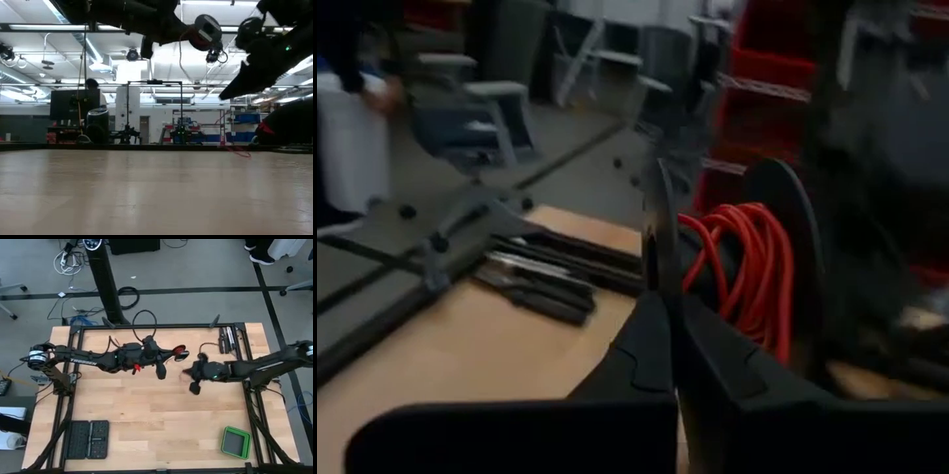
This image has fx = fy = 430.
Quick one: depth of point <510, 104>? Answer in feet. Reply in plain English. From the viewpoint of this photo, point <510, 104> is 6.0 feet away.
Quick one: depth of point <645, 141>? Answer in feet. Reply in plain English. From the viewpoint of this photo, point <645, 141> is 12.7 feet away.
Quick one: depth of point <627, 68>? Answer in feet. Reply in plain English. From the viewpoint of this photo, point <627, 68> is 15.2 feet away.
Quick one: depth of point <684, 71>? Answer in feet. Reply in plain English. From the viewpoint of this photo, point <684, 71> is 10.1 feet away.
